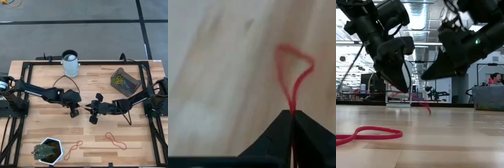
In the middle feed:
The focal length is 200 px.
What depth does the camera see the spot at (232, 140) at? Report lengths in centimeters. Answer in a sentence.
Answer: The spot at (232, 140) sits 15 cm from the camera.
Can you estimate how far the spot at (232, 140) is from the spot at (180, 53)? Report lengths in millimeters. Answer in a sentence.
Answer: A string stretched from the spot at (180, 53) to the spot at (232, 140) would measure 79 mm.
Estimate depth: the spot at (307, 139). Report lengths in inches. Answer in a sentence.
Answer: The spot at (307, 139) is at a depth of 3 in.
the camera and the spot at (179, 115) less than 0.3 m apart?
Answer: yes
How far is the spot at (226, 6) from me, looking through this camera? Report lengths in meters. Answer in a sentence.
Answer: The spot at (226, 6) is at a depth of 0.17 m.
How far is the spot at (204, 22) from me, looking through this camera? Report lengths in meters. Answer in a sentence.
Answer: From the viewpoint of this photo, the spot at (204, 22) is 0.17 m away.
